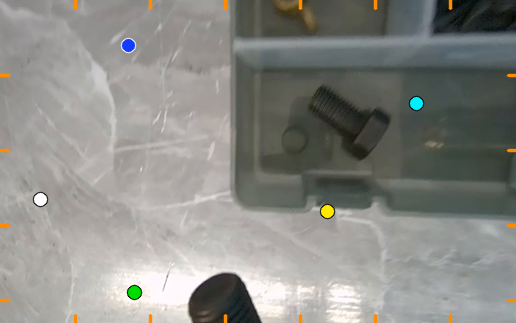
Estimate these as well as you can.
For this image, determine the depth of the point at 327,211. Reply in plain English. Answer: Approximately 0.186 m.
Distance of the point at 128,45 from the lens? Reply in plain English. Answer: Somewhere near 0.193 m.
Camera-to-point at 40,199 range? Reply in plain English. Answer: It's 0.217 m away.
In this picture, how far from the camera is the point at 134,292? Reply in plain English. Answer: The camera is 0.215 m from the point at 134,292.
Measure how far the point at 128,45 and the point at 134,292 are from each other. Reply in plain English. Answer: Close to 0.156 m.
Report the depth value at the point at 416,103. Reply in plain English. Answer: 0.170 m from the camera.
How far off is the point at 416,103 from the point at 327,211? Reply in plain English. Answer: It's about 0.076 m.
